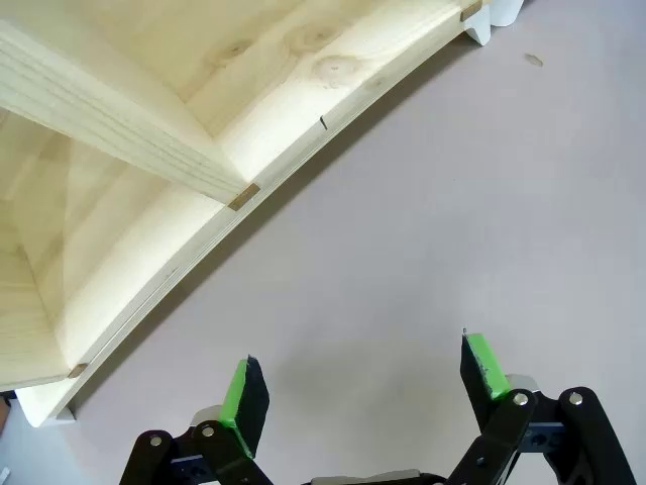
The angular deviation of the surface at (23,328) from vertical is 0 deg.
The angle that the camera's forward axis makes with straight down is 15 deg.
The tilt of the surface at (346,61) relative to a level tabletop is 2 deg.
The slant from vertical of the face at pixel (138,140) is 0 deg.
